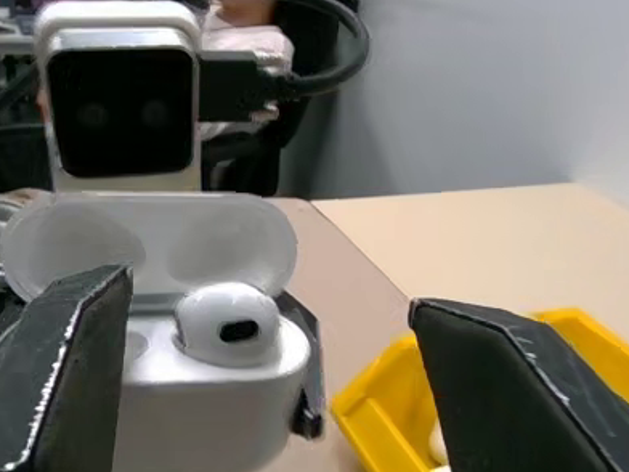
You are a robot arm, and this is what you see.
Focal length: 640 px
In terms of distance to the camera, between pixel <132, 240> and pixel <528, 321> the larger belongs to pixel <132, 240>.
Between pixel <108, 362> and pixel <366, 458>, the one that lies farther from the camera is pixel <366, 458>.
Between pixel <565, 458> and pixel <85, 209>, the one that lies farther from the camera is pixel <85, 209>.
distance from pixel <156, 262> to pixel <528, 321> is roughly 4.0 inches
